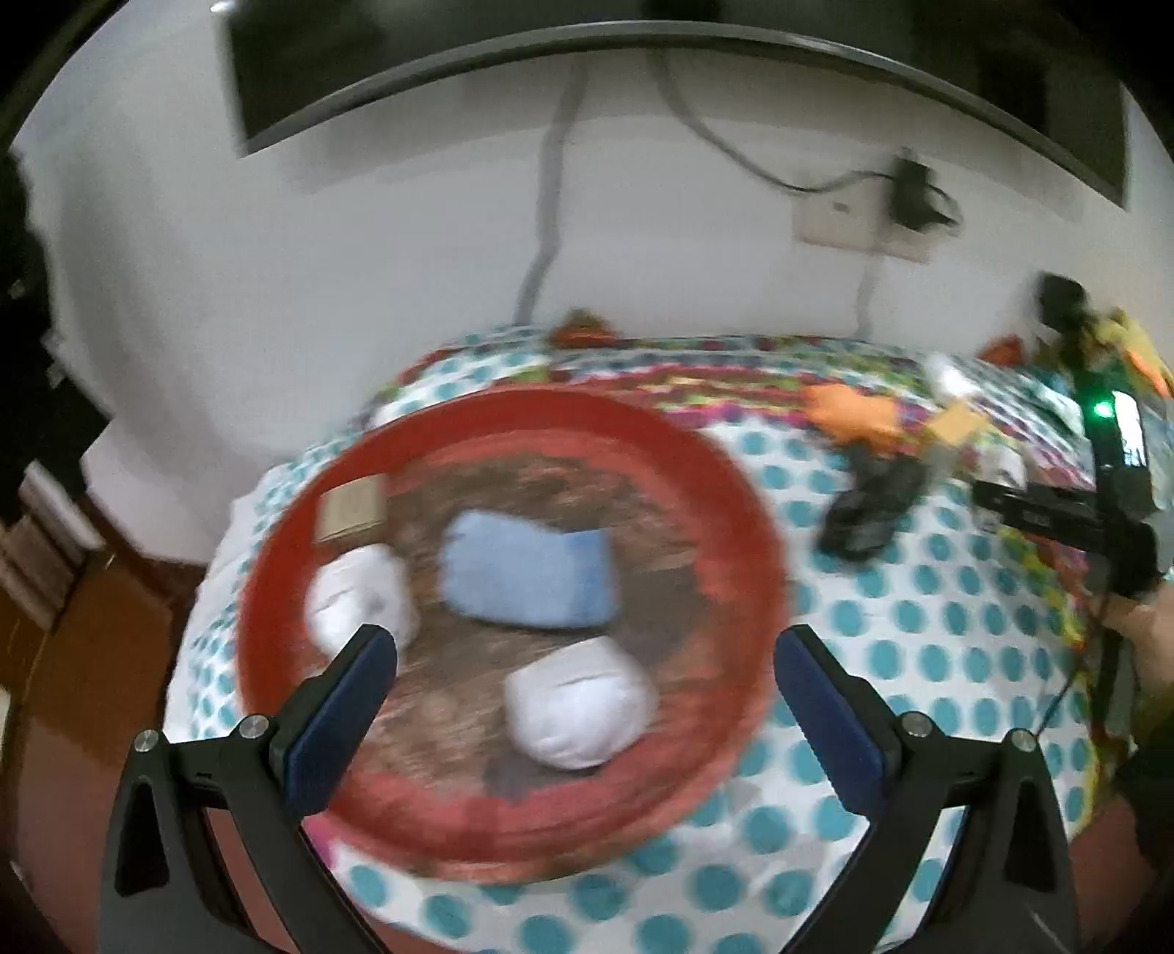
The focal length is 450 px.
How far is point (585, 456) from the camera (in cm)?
33.3
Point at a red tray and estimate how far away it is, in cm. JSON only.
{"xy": [580, 823], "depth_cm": 16.3}
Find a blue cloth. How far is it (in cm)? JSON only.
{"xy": [511, 571], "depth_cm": 23.0}
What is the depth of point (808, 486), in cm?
29.1
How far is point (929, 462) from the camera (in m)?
0.259
